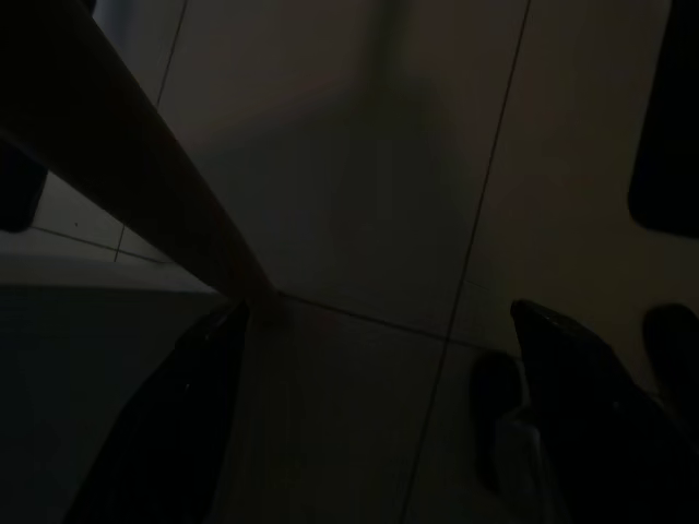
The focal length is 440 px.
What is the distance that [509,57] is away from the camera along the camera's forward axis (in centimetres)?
71.4

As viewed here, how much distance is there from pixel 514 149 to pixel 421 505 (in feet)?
1.926

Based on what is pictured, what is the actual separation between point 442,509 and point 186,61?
898 mm

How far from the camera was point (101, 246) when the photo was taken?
0.806 m

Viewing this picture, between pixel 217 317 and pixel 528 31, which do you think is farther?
pixel 528 31

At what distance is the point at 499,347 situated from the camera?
2.222 ft

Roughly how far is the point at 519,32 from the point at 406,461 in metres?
0.725

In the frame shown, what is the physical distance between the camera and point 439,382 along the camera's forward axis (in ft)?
2.255

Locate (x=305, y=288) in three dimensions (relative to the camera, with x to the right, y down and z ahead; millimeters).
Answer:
(-75, 42, 739)

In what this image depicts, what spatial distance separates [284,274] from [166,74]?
0.450 meters

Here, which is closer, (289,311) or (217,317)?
(217,317)

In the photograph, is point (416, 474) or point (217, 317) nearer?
point (217, 317)

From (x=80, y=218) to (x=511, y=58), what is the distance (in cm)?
82.6

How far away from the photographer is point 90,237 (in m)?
0.810

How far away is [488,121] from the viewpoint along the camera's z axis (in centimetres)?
71.1

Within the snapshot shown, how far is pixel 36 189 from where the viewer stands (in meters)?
0.815

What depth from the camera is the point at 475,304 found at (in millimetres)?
689

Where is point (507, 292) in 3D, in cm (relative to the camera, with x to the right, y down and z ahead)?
(24.8, 4.4, 68.3)

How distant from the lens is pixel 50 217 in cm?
82.2

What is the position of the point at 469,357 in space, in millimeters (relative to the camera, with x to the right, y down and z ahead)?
(188, 147, 683)

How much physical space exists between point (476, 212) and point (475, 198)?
0.023m
